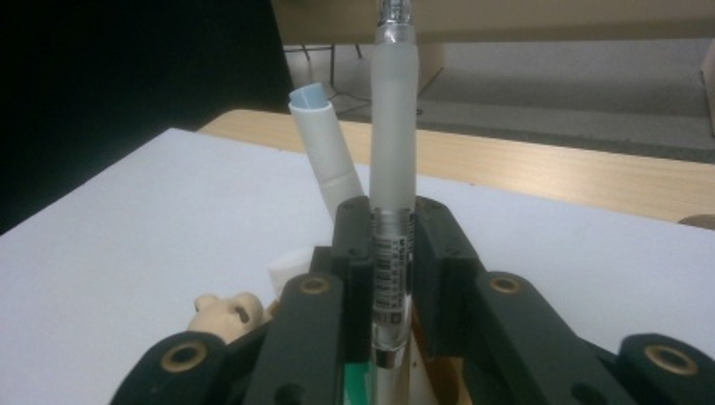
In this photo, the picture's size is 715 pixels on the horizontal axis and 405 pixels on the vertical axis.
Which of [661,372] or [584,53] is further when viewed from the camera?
[584,53]

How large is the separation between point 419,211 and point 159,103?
91.8 cm

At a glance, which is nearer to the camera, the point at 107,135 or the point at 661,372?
the point at 661,372

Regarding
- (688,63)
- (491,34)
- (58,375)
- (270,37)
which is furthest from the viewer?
(688,63)

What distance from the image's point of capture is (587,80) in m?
1.719

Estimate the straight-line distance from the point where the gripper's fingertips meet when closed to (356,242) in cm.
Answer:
3.5

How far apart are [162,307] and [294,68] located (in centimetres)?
246.3

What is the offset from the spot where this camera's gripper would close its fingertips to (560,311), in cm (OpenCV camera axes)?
(9.9, 5.1, 8.0)

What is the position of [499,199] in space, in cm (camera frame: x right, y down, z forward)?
(10.3, -0.2, 26.3)

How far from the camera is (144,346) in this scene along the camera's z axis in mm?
225

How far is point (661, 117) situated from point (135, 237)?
1.768 meters

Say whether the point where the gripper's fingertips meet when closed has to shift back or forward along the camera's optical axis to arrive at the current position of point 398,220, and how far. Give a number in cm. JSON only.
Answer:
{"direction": "back", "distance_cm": 2.1}

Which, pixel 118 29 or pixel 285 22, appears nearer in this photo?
pixel 118 29

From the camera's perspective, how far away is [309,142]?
4.28 inches

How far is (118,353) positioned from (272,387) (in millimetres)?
236

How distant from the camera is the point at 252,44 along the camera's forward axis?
3.508ft

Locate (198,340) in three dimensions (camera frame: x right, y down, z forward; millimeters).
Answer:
(-27, 23, 61)

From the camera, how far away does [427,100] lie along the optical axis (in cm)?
185.4

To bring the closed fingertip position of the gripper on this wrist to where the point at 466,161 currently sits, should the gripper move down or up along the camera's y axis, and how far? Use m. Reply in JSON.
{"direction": "up", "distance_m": 0.044}

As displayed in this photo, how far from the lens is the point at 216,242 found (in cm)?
28.7

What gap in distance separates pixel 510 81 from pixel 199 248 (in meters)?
1.911

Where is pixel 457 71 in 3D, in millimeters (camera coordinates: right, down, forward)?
(565, -732, 2047)

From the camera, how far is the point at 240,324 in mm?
90

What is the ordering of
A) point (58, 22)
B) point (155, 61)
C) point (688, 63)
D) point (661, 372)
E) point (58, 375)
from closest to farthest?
point (661, 372) < point (58, 375) < point (58, 22) < point (155, 61) < point (688, 63)

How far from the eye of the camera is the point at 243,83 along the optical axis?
1.065 m

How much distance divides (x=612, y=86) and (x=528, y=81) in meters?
0.355

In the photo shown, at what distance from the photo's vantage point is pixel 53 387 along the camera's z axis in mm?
216
